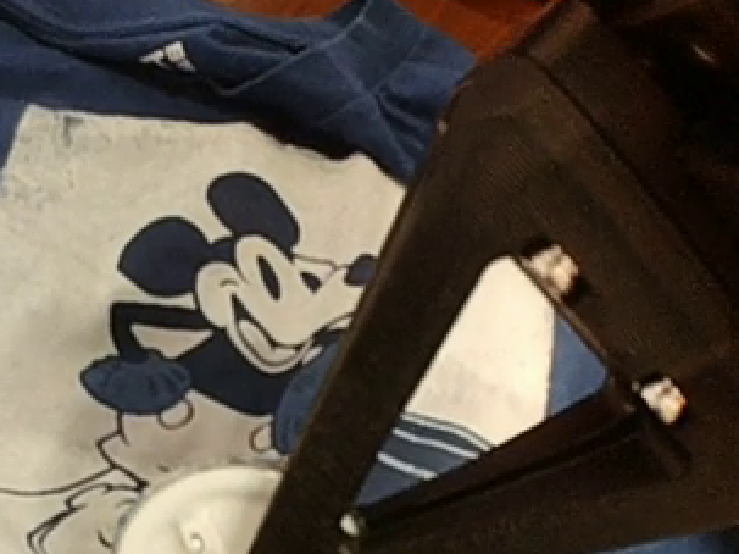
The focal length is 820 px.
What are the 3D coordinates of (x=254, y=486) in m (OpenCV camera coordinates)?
(-0.019, 0.035, 0.132)

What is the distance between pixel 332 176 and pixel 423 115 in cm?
4.1

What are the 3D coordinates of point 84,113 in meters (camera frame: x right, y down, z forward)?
(-0.086, -0.052, 0.241)

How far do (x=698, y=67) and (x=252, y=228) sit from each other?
161mm

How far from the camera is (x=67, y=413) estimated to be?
172 millimetres

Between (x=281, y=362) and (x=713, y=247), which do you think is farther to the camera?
(x=281, y=362)

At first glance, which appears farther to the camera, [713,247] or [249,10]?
[249,10]

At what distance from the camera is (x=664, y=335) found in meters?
0.092

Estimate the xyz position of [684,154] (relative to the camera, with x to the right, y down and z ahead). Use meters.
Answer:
(0.034, -0.014, 0.085)

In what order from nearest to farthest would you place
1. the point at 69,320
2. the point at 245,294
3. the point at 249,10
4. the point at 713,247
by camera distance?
the point at 713,247, the point at 69,320, the point at 245,294, the point at 249,10

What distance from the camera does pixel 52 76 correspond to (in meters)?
0.242

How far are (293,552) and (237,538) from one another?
0.016m

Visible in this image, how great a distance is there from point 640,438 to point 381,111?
17.5cm

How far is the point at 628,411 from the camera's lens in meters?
0.120

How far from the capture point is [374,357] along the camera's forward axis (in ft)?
0.339

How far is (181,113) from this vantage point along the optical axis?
0.826ft

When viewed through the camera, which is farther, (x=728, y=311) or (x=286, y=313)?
(x=286, y=313)

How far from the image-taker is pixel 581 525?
0.106 m

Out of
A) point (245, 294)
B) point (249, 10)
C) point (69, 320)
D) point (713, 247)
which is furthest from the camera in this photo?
point (249, 10)

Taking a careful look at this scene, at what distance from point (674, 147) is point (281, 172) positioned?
168mm

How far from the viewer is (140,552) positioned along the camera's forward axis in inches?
4.87

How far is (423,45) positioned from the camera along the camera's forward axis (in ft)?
0.962
